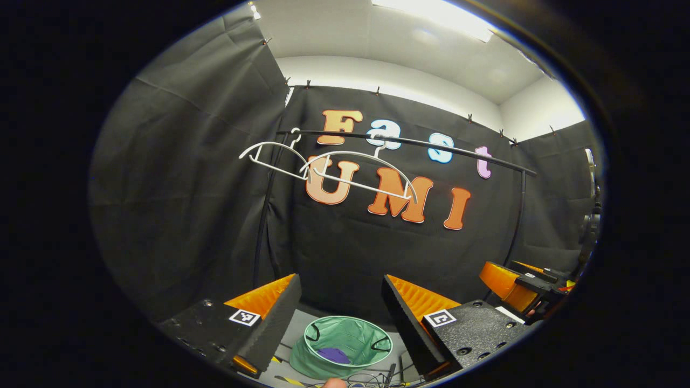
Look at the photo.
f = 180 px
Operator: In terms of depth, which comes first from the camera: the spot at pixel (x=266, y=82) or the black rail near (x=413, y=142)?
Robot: the black rail near (x=413, y=142)
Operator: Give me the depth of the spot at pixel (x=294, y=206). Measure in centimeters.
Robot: approximately 109.8 centimeters
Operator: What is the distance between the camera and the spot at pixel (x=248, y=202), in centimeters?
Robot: approximately 91.0 centimeters
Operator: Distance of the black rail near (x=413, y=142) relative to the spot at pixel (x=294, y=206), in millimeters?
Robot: approximately 876 millimeters
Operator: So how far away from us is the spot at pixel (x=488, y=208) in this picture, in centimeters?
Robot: approximately 85.0 centimeters
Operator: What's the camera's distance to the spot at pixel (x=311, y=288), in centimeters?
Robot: approximately 104.3 centimeters
